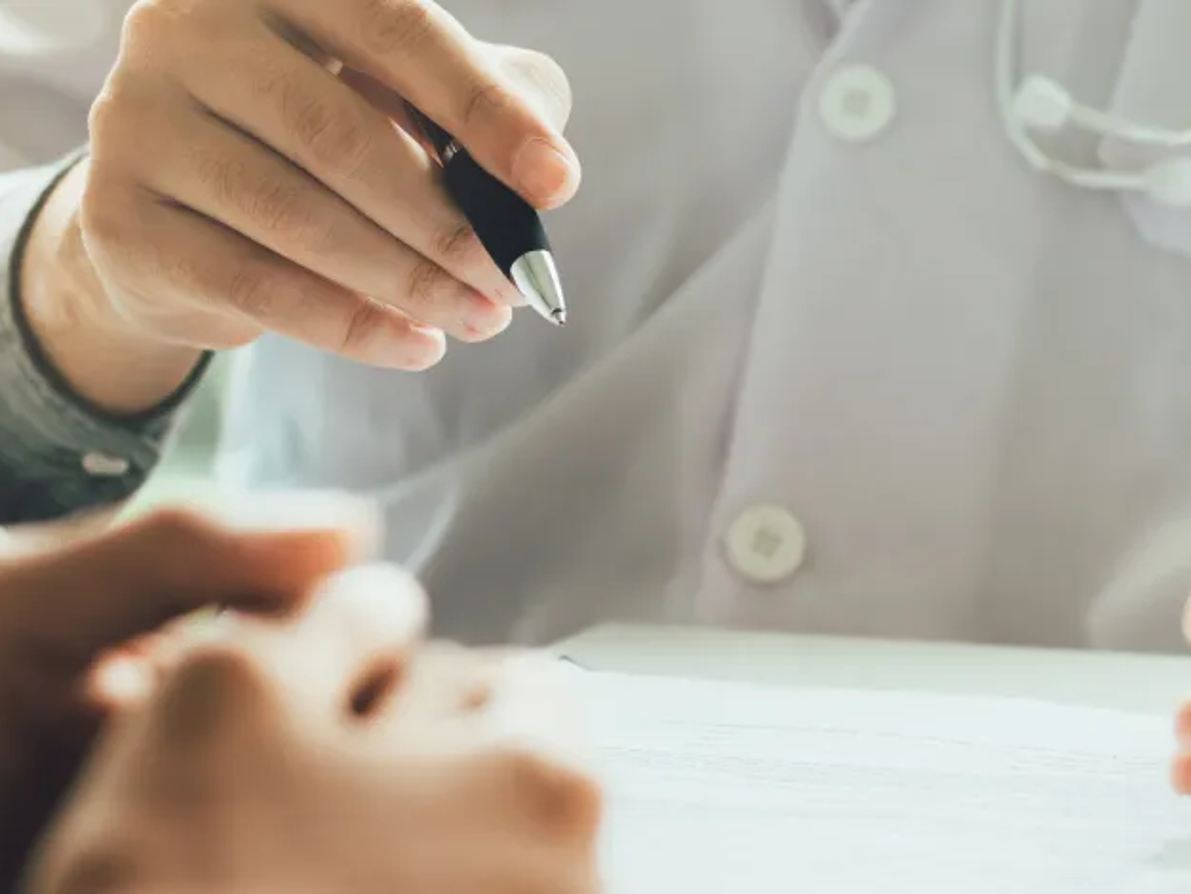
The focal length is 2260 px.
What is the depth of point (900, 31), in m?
0.743
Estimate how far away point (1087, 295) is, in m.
0.758
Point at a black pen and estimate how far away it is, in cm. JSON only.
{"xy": [499, 221], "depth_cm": 51.9}
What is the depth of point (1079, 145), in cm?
74.8
